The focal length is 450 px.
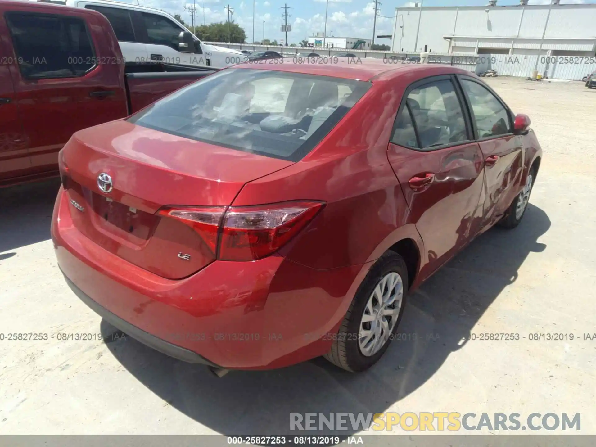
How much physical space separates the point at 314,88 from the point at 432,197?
954mm

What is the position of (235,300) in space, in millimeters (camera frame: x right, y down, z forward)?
(-253, 312, 1804)

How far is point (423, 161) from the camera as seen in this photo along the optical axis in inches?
103

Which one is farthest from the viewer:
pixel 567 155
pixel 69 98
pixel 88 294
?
pixel 567 155

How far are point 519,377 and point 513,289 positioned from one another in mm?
1164

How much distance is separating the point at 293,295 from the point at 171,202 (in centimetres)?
64

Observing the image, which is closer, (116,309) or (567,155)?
(116,309)

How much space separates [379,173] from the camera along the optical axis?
227 cm

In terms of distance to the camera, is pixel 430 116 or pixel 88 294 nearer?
pixel 88 294

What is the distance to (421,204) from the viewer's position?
8.44 ft

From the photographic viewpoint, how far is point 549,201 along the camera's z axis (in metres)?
5.96

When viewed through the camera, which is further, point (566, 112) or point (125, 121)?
point (566, 112)

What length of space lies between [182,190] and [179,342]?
0.65 metres

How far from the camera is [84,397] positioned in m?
2.35

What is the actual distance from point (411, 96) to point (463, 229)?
3.75ft

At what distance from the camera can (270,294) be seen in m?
1.82

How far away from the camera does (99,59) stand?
471 cm

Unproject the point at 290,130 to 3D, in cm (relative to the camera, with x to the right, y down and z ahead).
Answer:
(-4, -48, 233)

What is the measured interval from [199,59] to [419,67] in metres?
8.11

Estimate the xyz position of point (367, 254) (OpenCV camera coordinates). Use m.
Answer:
(0.34, 0.15, 2.18)

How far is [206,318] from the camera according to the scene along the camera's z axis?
6.03ft

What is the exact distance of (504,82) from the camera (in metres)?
35.4

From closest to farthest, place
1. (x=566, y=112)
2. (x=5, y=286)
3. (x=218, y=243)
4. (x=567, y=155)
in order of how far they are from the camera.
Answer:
(x=218, y=243) < (x=5, y=286) < (x=567, y=155) < (x=566, y=112)
